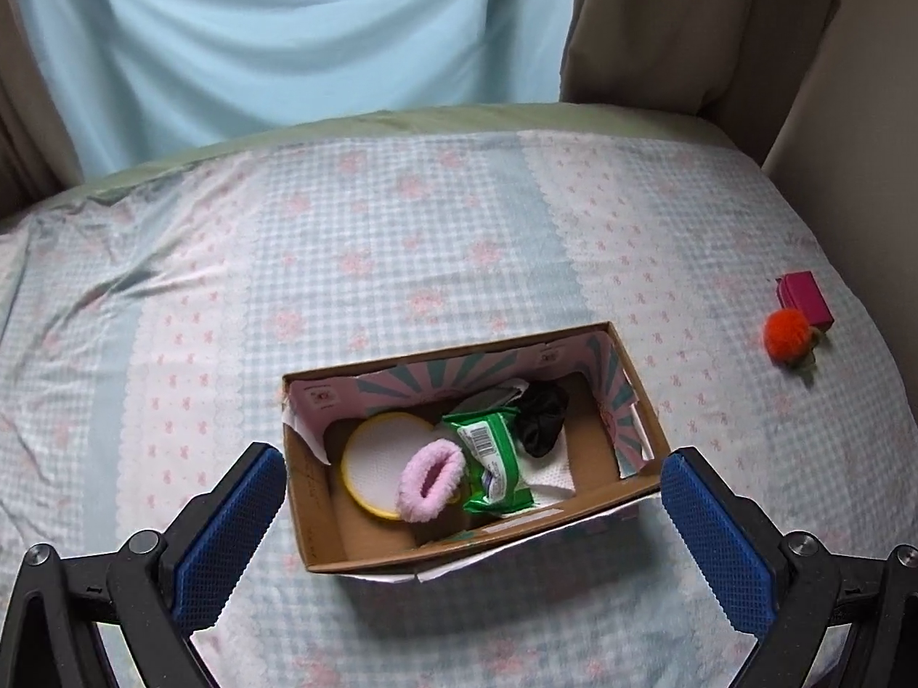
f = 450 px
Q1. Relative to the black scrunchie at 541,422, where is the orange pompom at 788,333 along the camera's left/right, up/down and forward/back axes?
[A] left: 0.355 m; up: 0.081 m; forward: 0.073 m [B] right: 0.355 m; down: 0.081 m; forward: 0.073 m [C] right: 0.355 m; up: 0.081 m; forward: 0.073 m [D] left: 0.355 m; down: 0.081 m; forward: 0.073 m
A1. C

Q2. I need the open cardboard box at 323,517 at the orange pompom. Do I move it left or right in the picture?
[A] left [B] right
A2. B

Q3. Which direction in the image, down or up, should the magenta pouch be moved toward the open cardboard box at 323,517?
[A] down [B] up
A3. A

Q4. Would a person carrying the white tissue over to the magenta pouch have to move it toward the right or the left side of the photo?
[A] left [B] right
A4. B

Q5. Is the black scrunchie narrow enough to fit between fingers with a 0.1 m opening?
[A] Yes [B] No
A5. A

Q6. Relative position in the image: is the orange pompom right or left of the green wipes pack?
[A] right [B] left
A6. A

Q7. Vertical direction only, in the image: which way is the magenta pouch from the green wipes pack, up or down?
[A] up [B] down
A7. A

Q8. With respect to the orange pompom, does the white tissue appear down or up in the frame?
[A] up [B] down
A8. B

